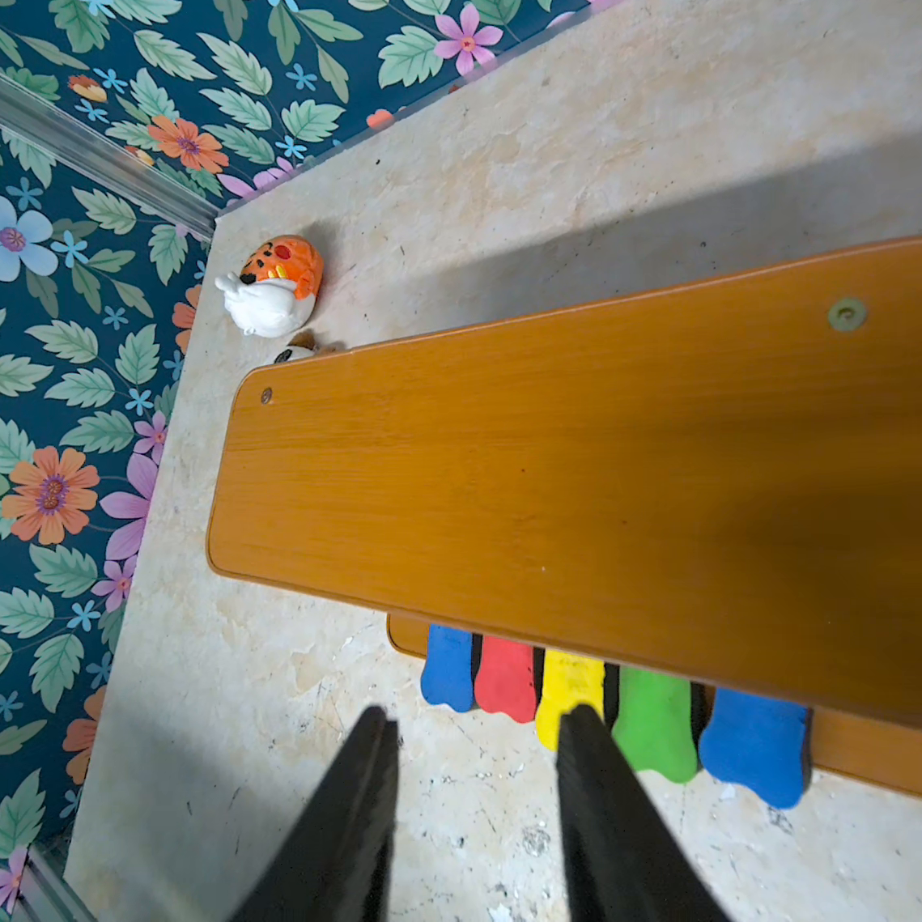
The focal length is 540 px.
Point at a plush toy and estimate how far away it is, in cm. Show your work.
Location: (270, 292)
Edges: (233, 320), (320, 258)
Span in pixels = √((320 − 233)² + (320 − 258)²) = 107 px
True span ≈ 9.6 cm
Depth = focal length × true span ÷ span in pixels = 540 × 9.6 ÷ 107 = 48.4 cm
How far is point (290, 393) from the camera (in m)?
0.255
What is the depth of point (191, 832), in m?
0.451
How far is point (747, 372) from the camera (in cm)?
13.6
